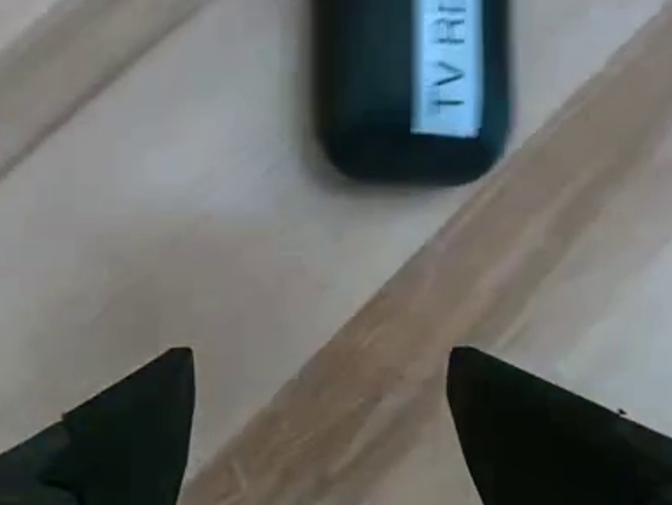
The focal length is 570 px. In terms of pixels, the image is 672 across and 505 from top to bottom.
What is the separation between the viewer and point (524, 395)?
8.4cm

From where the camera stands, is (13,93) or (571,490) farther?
(13,93)

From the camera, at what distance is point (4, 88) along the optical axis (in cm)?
10.4

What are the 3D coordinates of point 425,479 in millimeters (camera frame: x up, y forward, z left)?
(-53, 131, -20)

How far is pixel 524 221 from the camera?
0.140 metres

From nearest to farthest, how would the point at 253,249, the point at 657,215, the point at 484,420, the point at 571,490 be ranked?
the point at 571,490 < the point at 484,420 < the point at 253,249 < the point at 657,215

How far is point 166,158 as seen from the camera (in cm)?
11.4

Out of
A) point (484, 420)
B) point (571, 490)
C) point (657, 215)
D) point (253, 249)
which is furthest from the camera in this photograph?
point (657, 215)

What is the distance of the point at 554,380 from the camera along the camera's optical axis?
14.2 centimetres

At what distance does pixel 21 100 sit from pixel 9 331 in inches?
1.78

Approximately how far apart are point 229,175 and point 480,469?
0.073 m

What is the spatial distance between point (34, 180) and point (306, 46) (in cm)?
6.3

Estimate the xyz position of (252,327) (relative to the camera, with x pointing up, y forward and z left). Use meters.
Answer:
(-0.016, 0.119, 0.018)

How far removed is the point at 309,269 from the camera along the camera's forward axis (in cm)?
12.3

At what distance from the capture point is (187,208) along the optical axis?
0.115 m

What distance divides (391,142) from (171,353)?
5.8 centimetres

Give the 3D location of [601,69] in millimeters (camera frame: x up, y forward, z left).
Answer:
(44, 147, -64)

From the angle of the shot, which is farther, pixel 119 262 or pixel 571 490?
pixel 119 262

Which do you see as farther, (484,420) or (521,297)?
(521,297)

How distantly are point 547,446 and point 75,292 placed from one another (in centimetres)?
8.8

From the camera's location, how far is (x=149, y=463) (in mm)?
75

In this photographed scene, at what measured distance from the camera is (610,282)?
147 mm

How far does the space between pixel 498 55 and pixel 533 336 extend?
0.214ft
